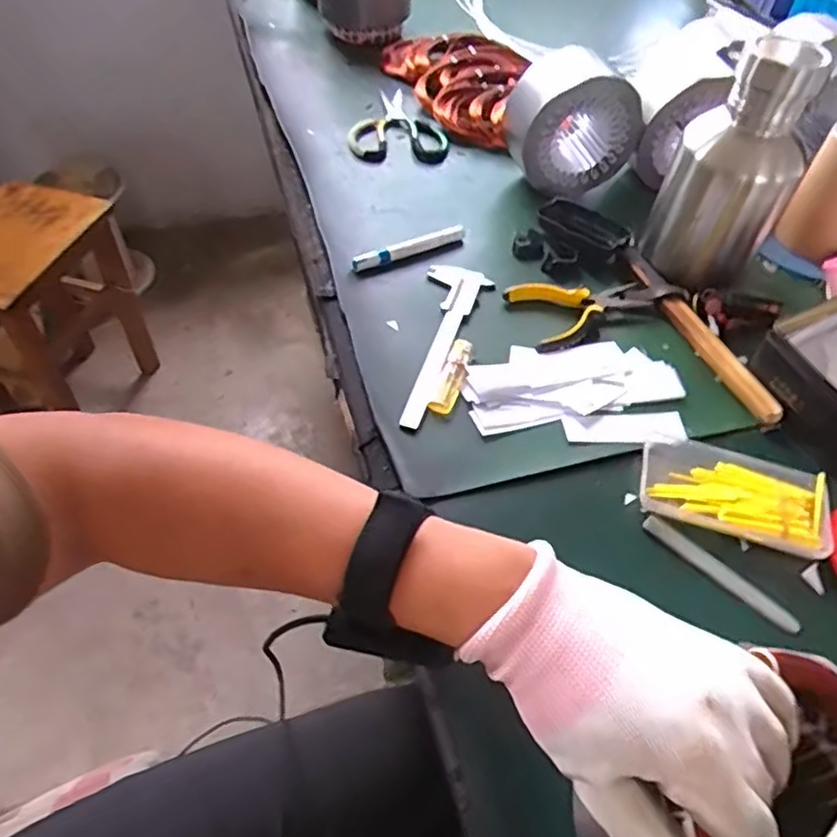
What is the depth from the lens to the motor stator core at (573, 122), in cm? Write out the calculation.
Opposite edges: (573, 45), (573, 200)
Real size across the view: about 19.0 cm
Apparent size = 200 - 45 = 155 px
Focal length: about 660 px
Distance = focal length * real size / apparent size = 660 * 19.0 / 155 = 80.9 cm
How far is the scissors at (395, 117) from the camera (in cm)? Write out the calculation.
Opposite edges: (347, 138), (448, 138)
Real size across the view: about 14.1 cm
Apparent size = 448 - 347 = 101 px
Distance = focal length * real size / apparent size = 660 * 14.1 / 101 = 92.1 cm
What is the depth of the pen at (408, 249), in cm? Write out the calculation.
Opposite edges: (351, 267), (465, 232)
Real size across the view: about 13.2 cm
Apparent size = sqrt((465 - 351)^2 + (267 - 232)^2) = 119 px
Distance = focal length * real size / apparent size = 660 * 13.2 / 119 = 73.2 cm
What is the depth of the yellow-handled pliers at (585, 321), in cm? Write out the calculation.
Opposite edges: (505, 302), (654, 302)
Real size across the view: about 15.4 cm
Apparent size = 654 - 505 = 149 px
Distance = focal length * real size / apparent size = 660 * 15.4 / 149 = 68.2 cm
